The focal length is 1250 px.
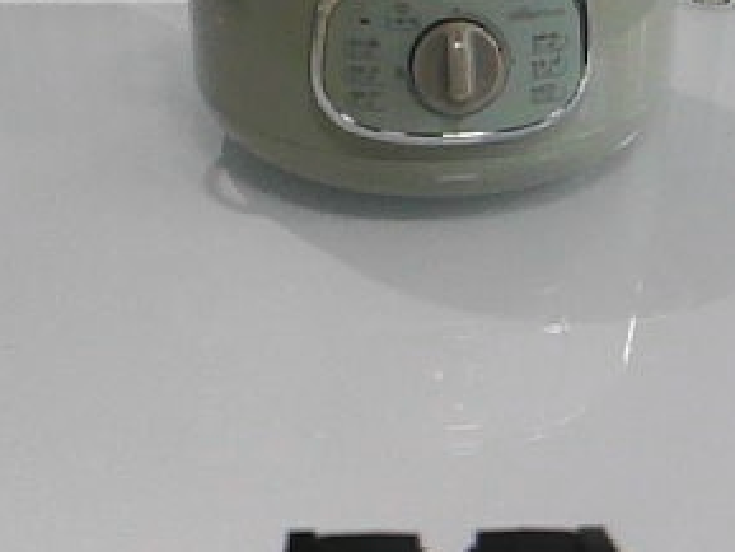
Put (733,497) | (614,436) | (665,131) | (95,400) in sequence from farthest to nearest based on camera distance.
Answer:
(665,131)
(95,400)
(614,436)
(733,497)

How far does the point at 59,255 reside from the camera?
1.882ft

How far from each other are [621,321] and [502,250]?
0.075 meters

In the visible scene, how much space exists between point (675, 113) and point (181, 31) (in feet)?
1.022

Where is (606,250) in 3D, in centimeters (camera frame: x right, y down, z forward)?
(10.9, -1.2, 56.3)

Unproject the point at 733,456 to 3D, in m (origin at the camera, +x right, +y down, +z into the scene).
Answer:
(0.130, 0.064, 0.438)

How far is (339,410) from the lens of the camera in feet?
1.540

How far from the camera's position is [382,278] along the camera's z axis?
548 mm

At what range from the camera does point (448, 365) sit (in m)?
0.490

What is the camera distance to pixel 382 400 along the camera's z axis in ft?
1.550

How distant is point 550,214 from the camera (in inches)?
23.28

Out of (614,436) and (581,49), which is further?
(581,49)

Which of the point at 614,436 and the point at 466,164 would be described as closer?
the point at 614,436

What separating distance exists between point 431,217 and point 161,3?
325 millimetres

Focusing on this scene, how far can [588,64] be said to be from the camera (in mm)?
551

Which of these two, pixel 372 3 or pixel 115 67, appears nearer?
pixel 372 3

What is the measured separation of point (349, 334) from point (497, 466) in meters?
0.102

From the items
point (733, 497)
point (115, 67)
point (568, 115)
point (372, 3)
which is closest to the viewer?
point (733, 497)

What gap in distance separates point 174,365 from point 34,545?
10.1 cm

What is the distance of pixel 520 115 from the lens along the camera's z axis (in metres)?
0.542

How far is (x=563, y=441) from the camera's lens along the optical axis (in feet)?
1.466

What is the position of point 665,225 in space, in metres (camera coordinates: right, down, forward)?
(0.139, -0.024, 0.580)

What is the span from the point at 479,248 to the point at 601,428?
0.457 ft
